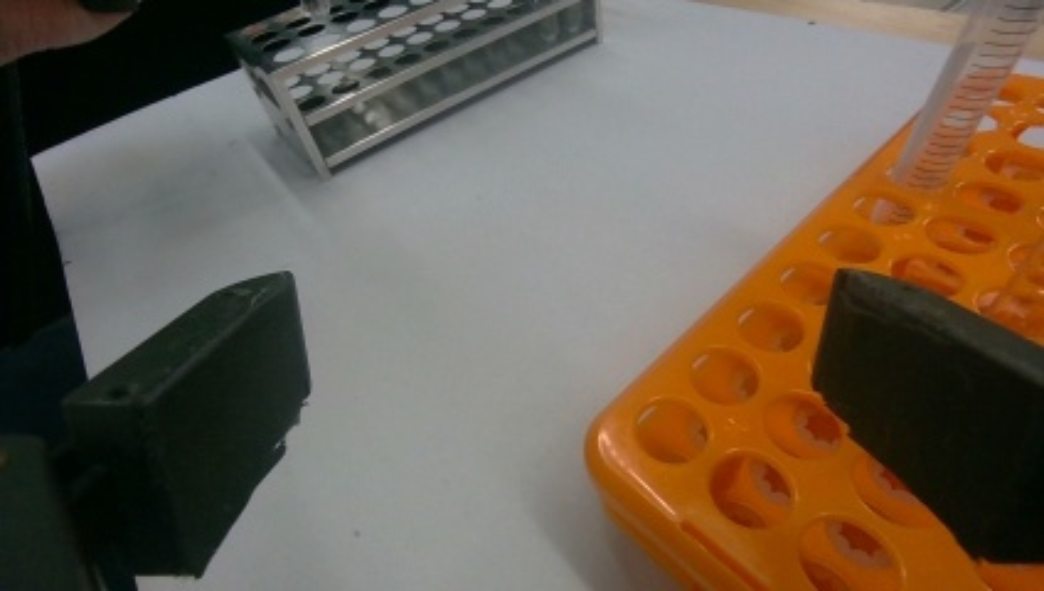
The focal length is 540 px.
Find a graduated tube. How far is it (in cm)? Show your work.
Pixel: (961, 99)
Endpoints: (938, 74), (992, 103)
Apparent size = √((992 − 938)² + (103 − 74)²) = 61 px
Real size ≈ 1.7 cm
Depth = focal length × real size ÷ apparent size = 540 × 1.7 ÷ 61 = 15.0 cm
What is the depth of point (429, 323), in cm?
24.5
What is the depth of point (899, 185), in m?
0.183
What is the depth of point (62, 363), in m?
0.320
